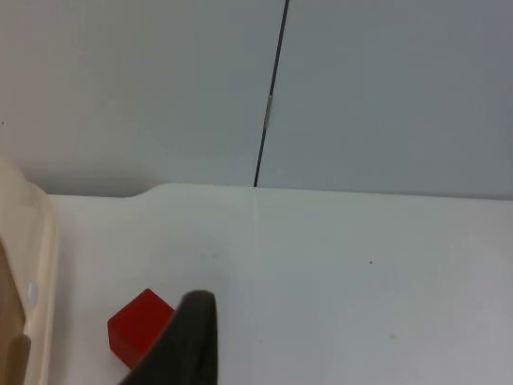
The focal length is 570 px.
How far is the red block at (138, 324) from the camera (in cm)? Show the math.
Physical size: about 6.4 cm
Edge pixels: (114, 352), (160, 299)
Apparent size = sqrt((160 - 114)^2 + (352 - 299)^2) = 70 px
Distance = focal length * physical size / apparent size = 570 * 6.4 / 70 = 52.1 cm
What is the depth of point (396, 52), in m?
0.576
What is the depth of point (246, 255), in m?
0.635
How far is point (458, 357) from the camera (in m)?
0.571
